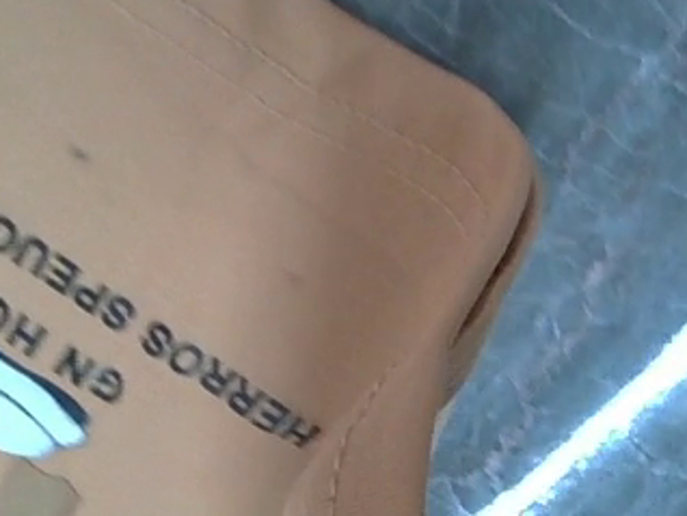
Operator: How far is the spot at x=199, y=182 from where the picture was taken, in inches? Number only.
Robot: 5.7
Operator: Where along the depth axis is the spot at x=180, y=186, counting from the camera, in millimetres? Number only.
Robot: 146
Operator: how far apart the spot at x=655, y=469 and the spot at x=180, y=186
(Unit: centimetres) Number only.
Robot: 9.9
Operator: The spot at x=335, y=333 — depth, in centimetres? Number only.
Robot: 15.2
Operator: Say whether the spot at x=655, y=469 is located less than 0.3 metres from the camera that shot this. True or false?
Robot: True
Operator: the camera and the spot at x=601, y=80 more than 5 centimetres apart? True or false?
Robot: True
